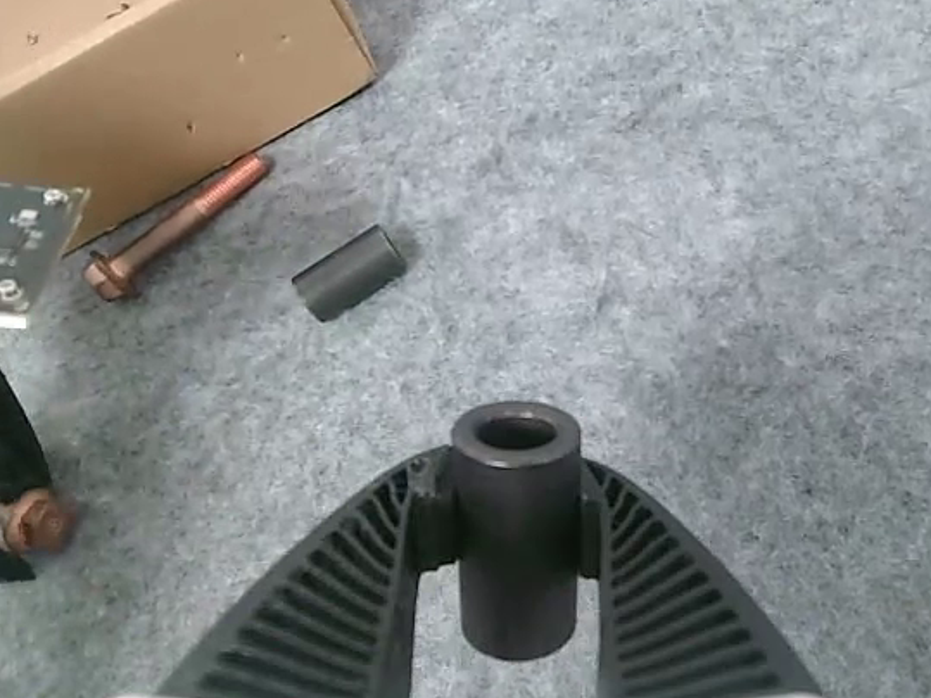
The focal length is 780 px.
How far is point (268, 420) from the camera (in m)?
0.255
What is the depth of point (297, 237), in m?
0.282
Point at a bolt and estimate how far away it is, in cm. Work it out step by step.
Location: (109, 277)
Opposite edges: (94, 286), (253, 186)
Size in pixels = sqrt((253 - 94)^2 + (286 - 186)^2) = 188 px
Real size: about 6.5 cm
Depth = focal length * real size / size in pixels = 780 * 6.5 / 188 = 27.0 cm
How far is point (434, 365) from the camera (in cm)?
25.1
